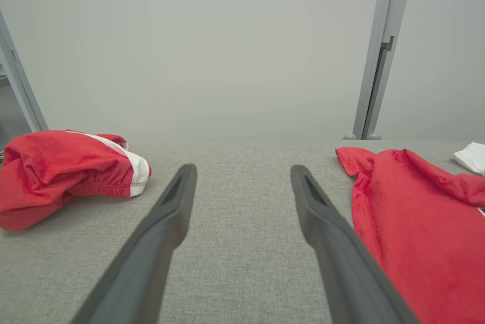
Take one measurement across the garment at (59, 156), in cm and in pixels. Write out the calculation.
Real span ≈ 8.2 cm
Endpoints: (51, 130), (72, 199)
Span in pixels = √((72 - 51)² + (199 - 130)²) = 72 px
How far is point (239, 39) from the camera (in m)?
0.605
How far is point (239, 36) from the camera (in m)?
0.603
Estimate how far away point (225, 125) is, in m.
0.728
